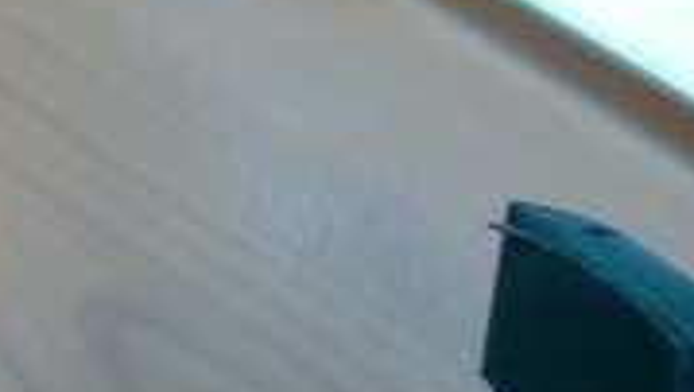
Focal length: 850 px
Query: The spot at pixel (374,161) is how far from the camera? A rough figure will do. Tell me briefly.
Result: Roughly 20 centimeters.
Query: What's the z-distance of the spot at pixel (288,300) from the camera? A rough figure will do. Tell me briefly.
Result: It's 19 centimeters away.
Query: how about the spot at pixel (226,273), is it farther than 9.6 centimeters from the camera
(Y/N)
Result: Y
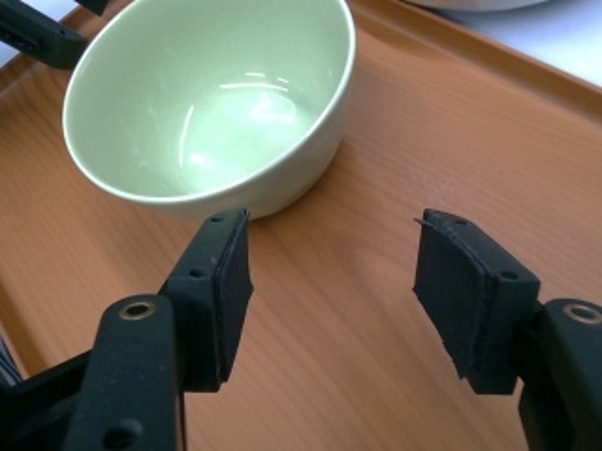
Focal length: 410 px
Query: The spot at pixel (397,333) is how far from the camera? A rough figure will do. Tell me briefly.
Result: Roughly 16 centimeters.
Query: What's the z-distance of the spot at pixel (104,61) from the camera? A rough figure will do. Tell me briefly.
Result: It's 18 centimeters away.
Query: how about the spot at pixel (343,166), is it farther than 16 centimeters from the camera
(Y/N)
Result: Y
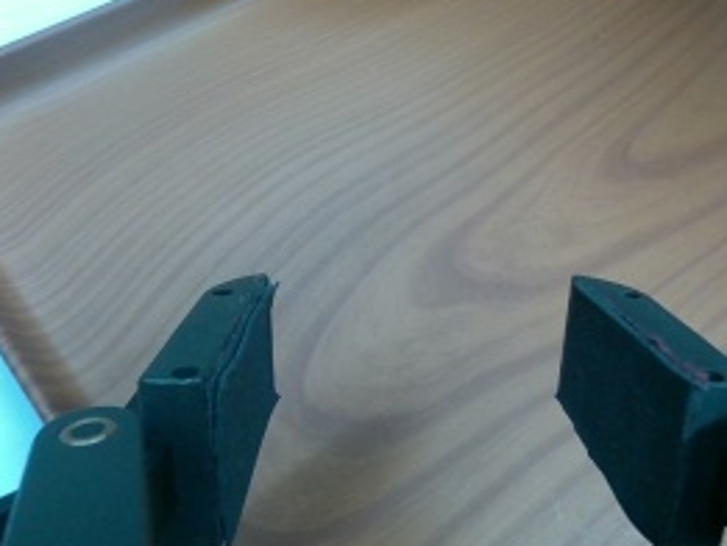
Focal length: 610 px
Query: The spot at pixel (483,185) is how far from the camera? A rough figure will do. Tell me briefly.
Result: Roughly 18 centimeters.
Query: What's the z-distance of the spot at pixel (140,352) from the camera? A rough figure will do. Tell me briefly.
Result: It's 15 centimeters away.
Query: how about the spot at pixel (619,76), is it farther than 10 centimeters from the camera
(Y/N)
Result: Y
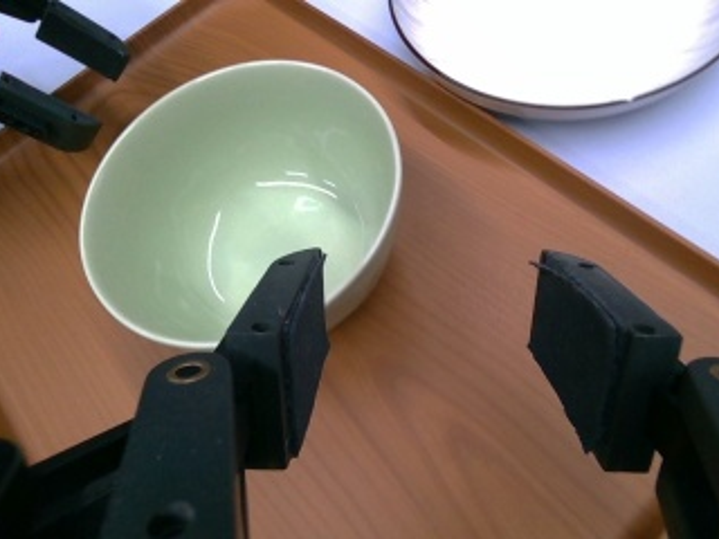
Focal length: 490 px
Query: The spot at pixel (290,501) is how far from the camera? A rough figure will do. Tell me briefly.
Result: Roughly 19 centimeters.
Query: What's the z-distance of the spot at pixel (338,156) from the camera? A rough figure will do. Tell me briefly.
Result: It's 22 centimeters away.
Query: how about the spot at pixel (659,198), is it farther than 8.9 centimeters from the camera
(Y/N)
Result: Y
